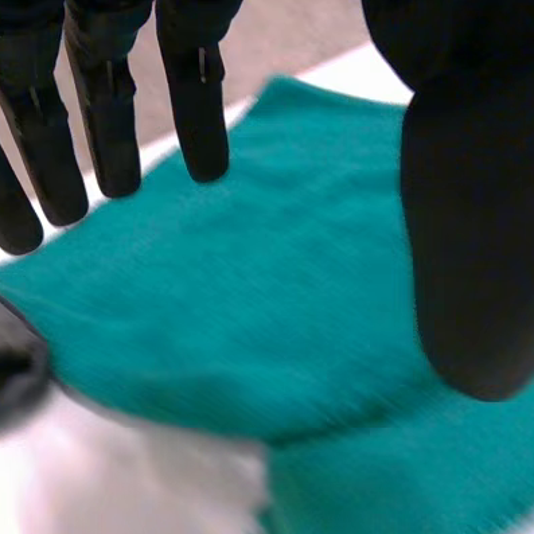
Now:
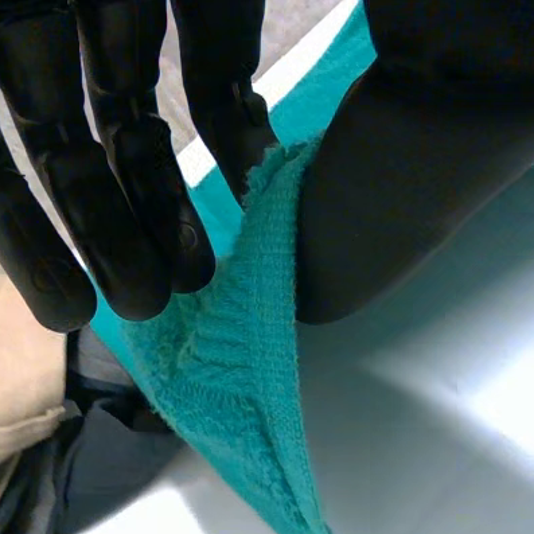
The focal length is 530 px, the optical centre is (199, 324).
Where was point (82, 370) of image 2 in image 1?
out of view
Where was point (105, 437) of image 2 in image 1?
out of view
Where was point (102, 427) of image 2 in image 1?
out of view
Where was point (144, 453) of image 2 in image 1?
out of view
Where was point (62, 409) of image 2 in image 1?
out of view
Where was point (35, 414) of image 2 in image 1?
out of view
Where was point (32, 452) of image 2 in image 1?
out of view
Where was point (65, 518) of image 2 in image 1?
out of view
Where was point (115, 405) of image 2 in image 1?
out of view
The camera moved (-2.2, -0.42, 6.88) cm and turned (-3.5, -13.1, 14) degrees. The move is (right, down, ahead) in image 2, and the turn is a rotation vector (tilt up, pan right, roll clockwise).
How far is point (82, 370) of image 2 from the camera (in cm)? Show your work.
Same point in image 1: out of view, so can't triangulate
Depth ≈ 23.4 cm
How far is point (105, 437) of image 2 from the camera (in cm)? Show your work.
Same point in image 1: out of view, so can't triangulate
Depth ≈ 20.5 cm
